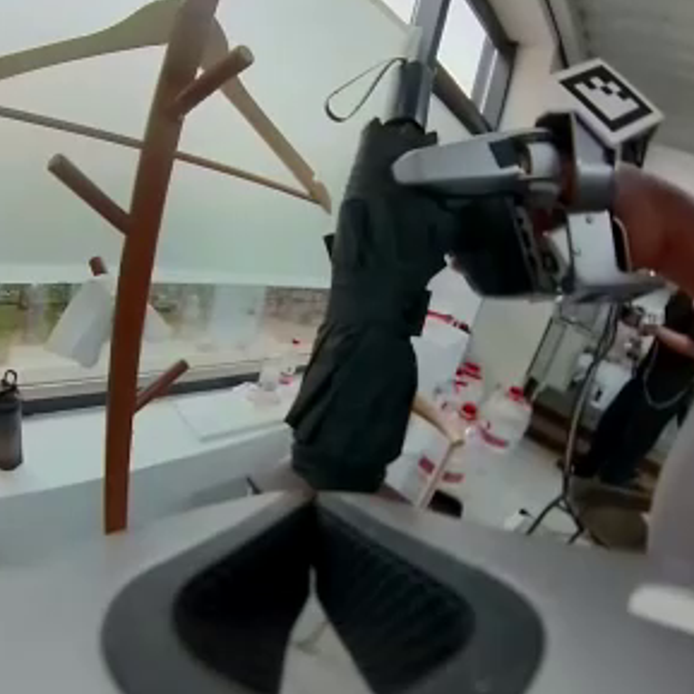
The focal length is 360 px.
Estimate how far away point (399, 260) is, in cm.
21.5
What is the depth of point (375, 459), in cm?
20.0
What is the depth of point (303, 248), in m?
1.42
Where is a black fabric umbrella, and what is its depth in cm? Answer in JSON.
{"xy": [349, 414], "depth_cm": 19.9}
